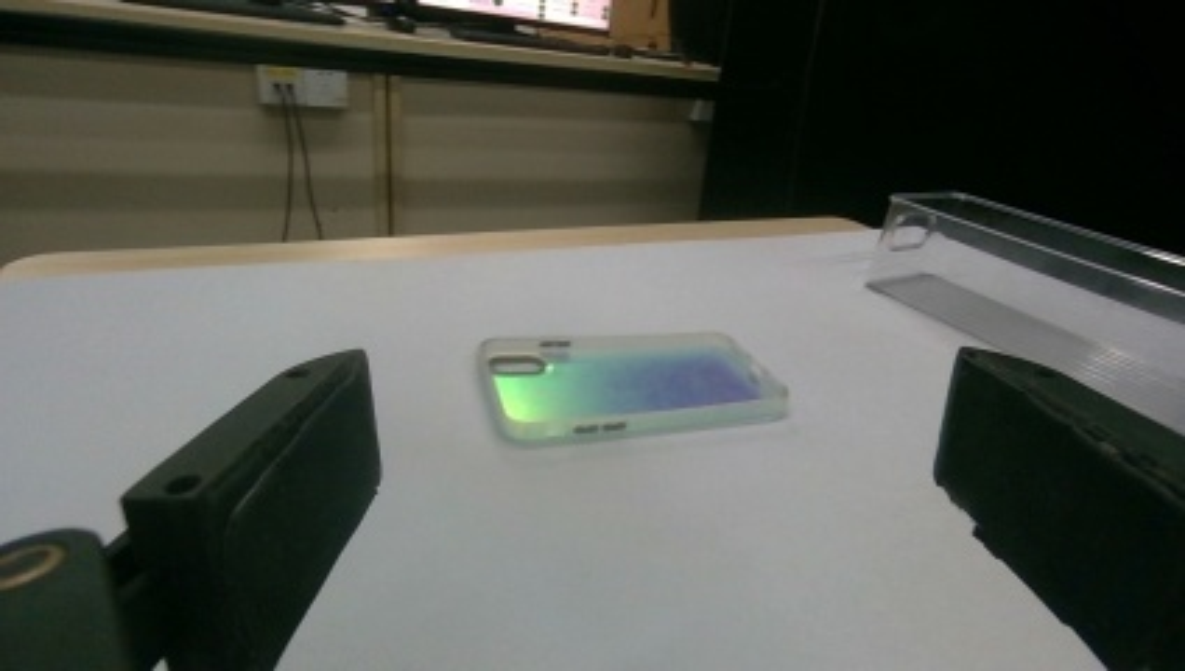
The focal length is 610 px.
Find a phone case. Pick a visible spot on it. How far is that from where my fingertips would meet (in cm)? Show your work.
Where the fingertips would meet: pixel (644, 376), depth ≈ 11.4 cm
Phone case: pixel (633, 390), depth ≈ 30.5 cm
Forward = object depth − fingertip depth = 30.5 − 11.4 = 19.1 cm
Right of the fingertips ≈ 1.0 cm
Down from the fingertips ≈ 1.9 cm
Straight-line distance = √(forward² + right² + down²) = √(19.1² + 1.0² + 1.9²) = 19.2 cm
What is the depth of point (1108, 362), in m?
0.35
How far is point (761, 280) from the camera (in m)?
0.47
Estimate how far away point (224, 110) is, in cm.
120.5
